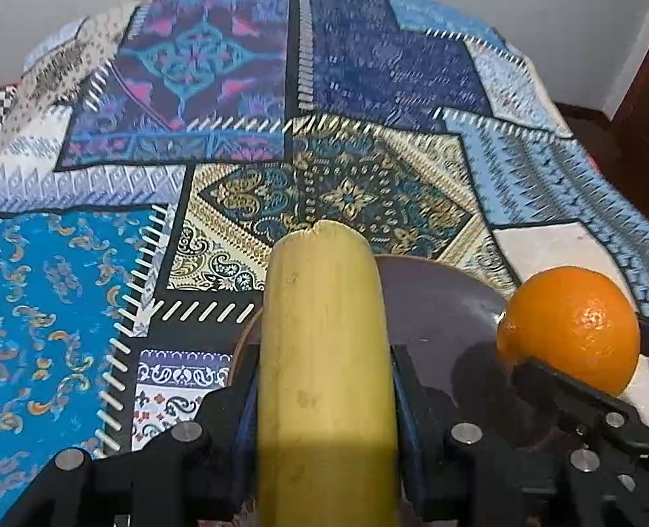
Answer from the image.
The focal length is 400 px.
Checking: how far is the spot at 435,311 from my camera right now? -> around 22.7 centimetres
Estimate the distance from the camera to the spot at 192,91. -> around 32.9 centimetres
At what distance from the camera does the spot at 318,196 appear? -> around 28.6 centimetres
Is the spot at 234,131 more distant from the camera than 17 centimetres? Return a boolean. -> true
